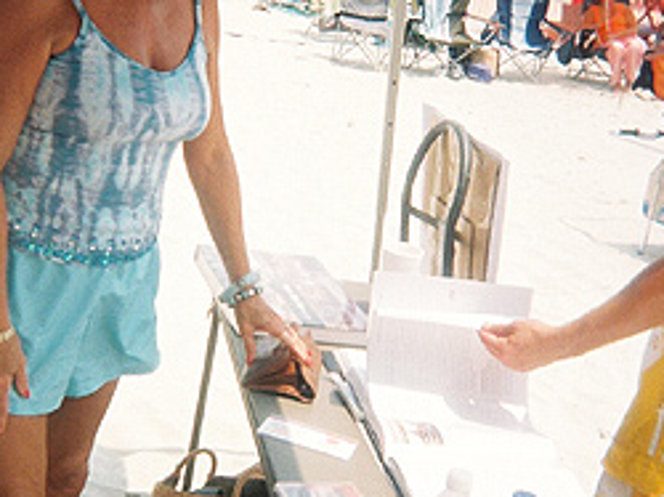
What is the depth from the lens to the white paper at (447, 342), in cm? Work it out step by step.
Edges: (370, 311), (530, 311)
True span across the line of sight: about 30.8 cm
Apparent span = 530 - 370 = 160 px
Focal length: about 1060 px
Depth = focal length * true span / apparent span = 1060 * 30.8 / 160 = 204.1 cm
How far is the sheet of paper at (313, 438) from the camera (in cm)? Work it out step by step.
Edges: (261, 423), (355, 451)
True span across the line of sight: about 17.0 cm
Apparent span = sqrt((355 - 261)^2 + (451 - 423)^2) = 98 px
Depth = focal length * true span / apparent span = 1060 * 17.0 / 98 = 183.9 cm
